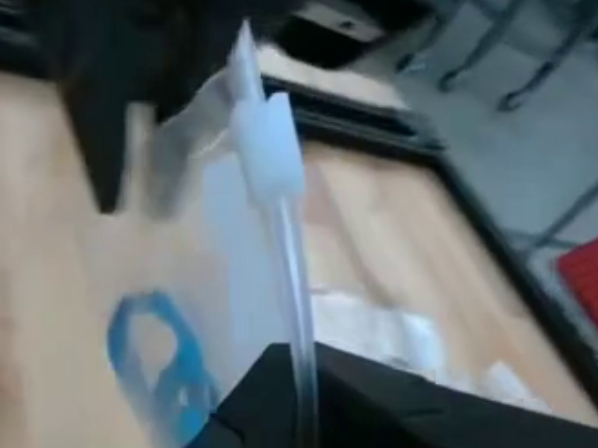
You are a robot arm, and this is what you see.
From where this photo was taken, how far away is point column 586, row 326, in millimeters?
I'd estimate 1383 mm.

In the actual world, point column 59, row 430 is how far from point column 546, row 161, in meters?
Estimated: 3.489 m.

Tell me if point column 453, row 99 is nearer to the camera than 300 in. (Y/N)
Y.

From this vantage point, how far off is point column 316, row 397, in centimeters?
It's 8.6 cm away.

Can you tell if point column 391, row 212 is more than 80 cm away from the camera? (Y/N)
N.

